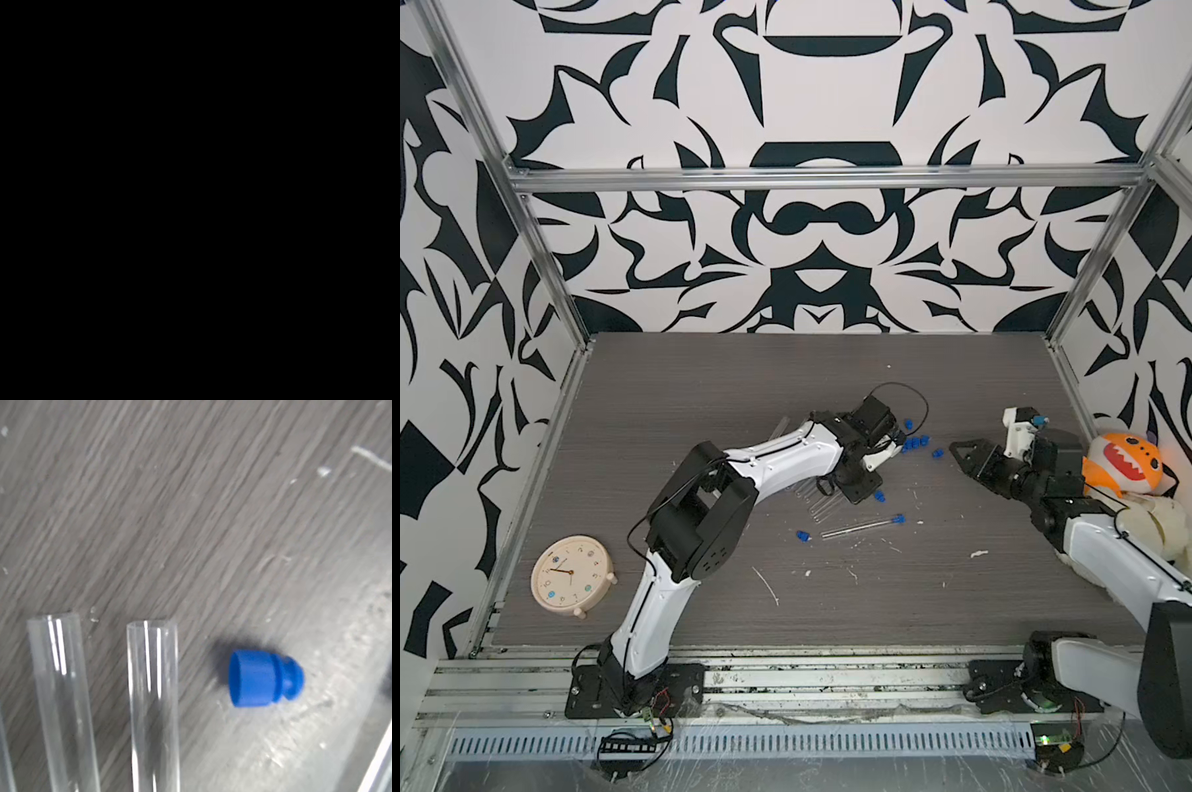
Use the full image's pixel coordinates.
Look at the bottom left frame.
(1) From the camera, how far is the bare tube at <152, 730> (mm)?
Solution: approximately 116 millimeters
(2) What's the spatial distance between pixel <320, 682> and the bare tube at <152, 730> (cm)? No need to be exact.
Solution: approximately 6 centimeters
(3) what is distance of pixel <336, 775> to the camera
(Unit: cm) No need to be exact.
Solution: approximately 13 centimeters
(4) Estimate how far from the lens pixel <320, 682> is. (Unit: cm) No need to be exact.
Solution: approximately 12 centimeters
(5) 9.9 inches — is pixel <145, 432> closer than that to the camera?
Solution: yes
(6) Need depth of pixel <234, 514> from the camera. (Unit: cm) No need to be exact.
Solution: approximately 12 centimeters
